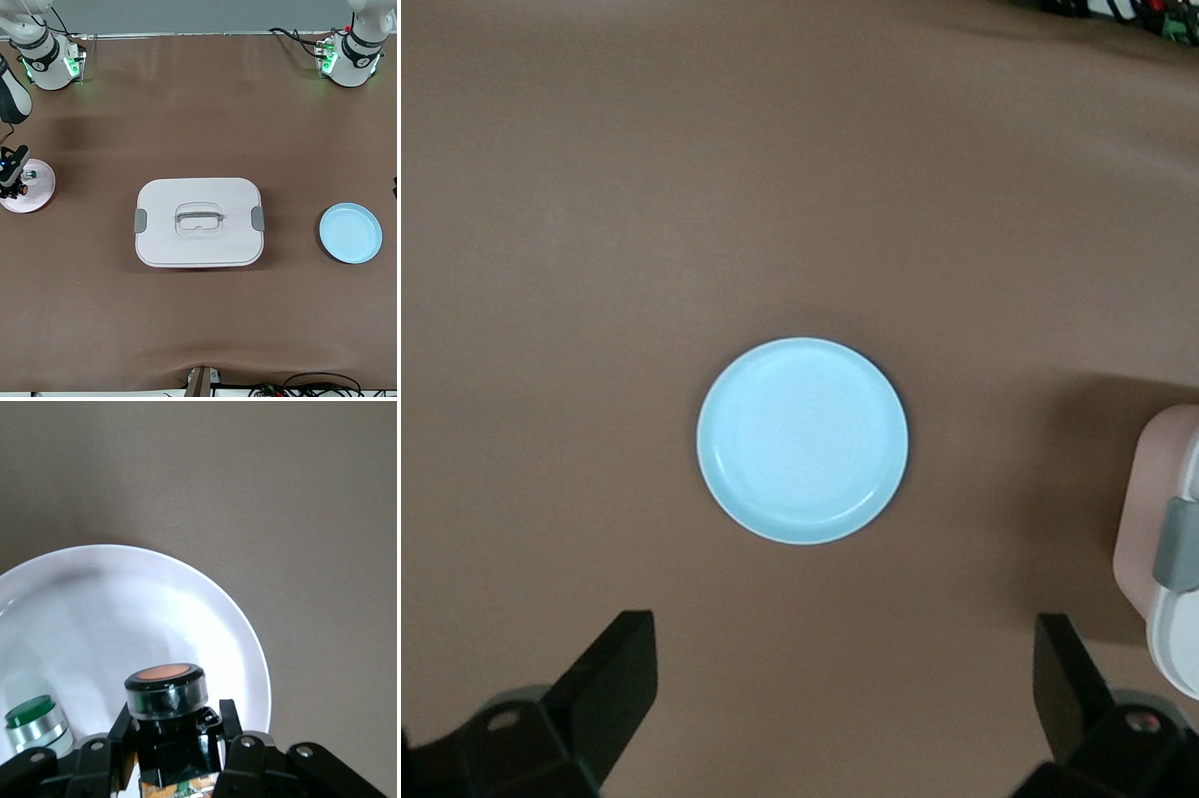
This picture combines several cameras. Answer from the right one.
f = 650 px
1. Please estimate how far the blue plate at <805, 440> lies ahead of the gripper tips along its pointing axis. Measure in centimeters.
42.5 centimeters.
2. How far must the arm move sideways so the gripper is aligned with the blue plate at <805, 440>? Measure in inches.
Left by 2.5 inches.
